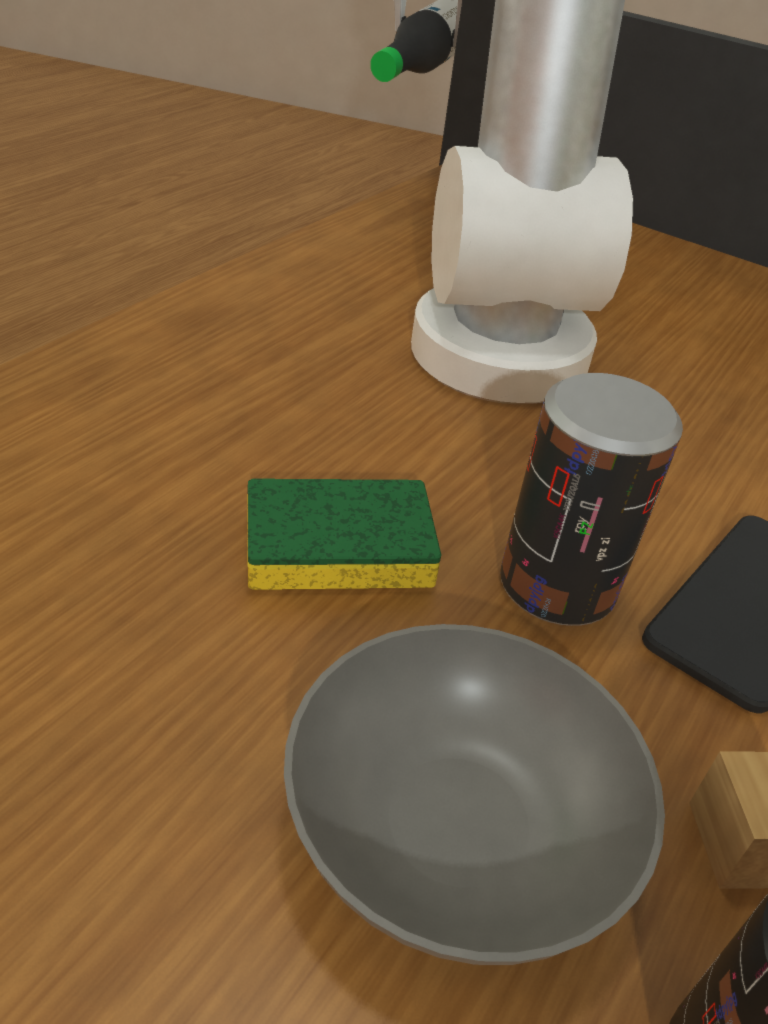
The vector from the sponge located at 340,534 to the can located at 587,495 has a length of 13.5 centimetres.
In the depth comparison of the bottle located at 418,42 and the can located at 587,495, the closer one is the can.
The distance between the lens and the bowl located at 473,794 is 39.1 centimetres.
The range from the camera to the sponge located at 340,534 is 47.9 centimetres.
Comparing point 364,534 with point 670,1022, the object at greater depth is point 364,534.
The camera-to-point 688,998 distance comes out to 31.2 centimetres.
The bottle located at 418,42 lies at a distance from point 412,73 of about 266.2 centimetres.
